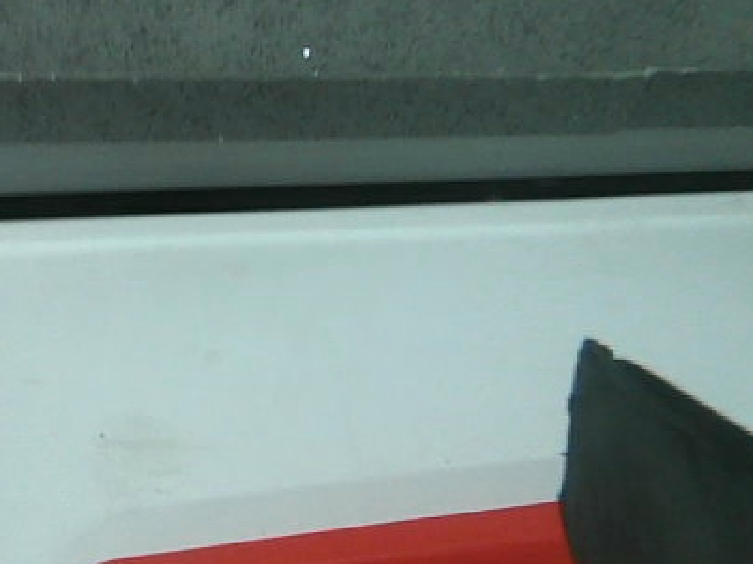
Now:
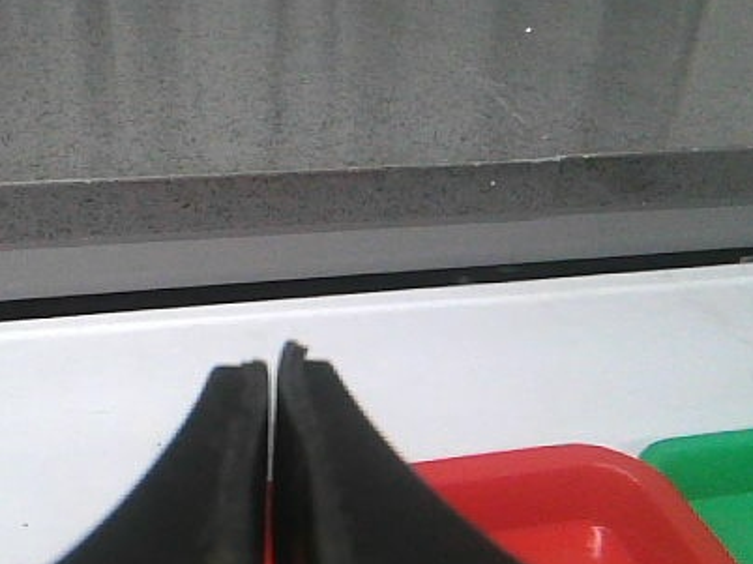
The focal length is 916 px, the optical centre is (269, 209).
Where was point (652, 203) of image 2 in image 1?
[749, 126]
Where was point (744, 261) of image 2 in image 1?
out of view
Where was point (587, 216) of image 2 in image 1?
[663, 133]
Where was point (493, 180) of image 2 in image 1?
[558, 96]
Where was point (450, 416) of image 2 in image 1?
[459, 408]
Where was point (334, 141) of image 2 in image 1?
[357, 22]
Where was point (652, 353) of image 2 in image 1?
[709, 323]
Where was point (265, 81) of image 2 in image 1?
out of view
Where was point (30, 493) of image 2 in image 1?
out of view
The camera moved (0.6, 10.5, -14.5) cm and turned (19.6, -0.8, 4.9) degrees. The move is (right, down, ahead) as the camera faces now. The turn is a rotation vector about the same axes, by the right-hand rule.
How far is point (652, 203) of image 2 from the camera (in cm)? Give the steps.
Same point in image 1: (749, 126)
Lens distortion: small
With the camera's turn undone = (749, 126) rotated by (-19.6, 0.8, -4.9) degrees = (780, 401)
Shift in y = 401 − 203 = 198 px
Pixels from centre = 401 − 209 = 192 px
Depth = (focal length × move down − pixels from centre × move ahead) ÷ shift = (916 × 10.5 − 192 × (-14.5)) ÷ 198 = (9618 − (-2784)) ÷ 198 = 12402 ÷ 198 = 62.6 cm
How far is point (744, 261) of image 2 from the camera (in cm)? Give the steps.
Same point in image 1: out of view, so can't triangulate
Depth by eye ≈ 68.1 cm
